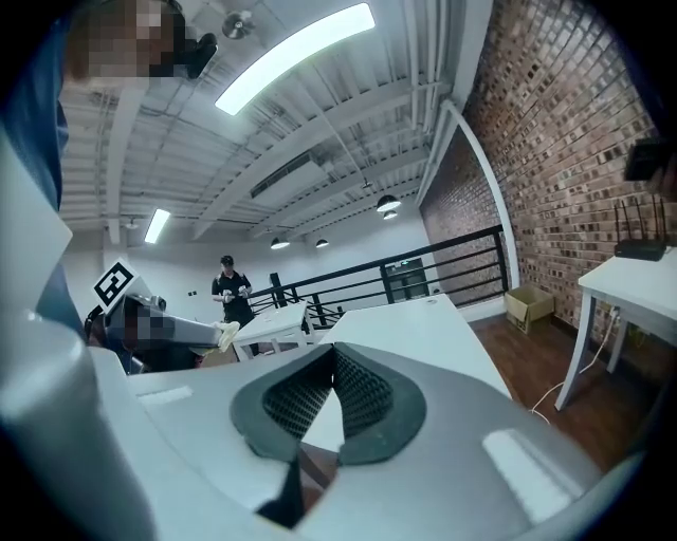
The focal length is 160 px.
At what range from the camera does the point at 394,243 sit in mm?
5553

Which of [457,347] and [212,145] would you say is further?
[212,145]

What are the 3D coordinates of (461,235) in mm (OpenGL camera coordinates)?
(2476, 586, -2700)

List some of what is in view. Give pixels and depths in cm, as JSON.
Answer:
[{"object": "tissue", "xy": [226, 334], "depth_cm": 17.0}]

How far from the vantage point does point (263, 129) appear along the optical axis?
61.99 inches

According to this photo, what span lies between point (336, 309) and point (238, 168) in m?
5.66

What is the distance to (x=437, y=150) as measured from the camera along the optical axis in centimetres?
224.2

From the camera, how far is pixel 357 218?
5709mm

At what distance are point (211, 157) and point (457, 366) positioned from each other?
3009 millimetres

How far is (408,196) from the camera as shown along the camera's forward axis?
5.29 metres

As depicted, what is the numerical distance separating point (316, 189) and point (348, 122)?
7.399ft

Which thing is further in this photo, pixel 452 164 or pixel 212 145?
pixel 452 164

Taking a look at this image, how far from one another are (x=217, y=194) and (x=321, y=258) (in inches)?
162.39

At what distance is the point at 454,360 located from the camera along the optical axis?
1.047 ft

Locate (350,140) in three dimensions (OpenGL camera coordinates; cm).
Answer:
(21.6, 203.6, -222.6)

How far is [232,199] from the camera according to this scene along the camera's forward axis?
2.39 meters

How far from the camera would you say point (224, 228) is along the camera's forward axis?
403.2 cm

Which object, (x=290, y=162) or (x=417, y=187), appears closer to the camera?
(x=290, y=162)
